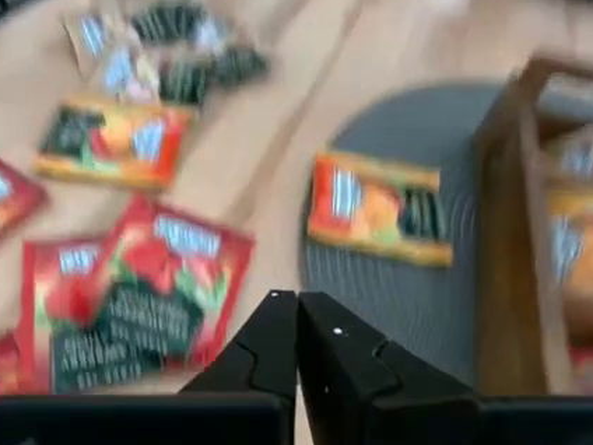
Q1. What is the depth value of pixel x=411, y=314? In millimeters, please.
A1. approximately 221 millimeters

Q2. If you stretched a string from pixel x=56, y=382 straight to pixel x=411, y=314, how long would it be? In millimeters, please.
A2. approximately 156 millimeters

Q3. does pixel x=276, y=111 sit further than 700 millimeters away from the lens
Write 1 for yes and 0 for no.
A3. 0

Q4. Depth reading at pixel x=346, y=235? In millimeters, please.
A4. approximately 241 millimeters

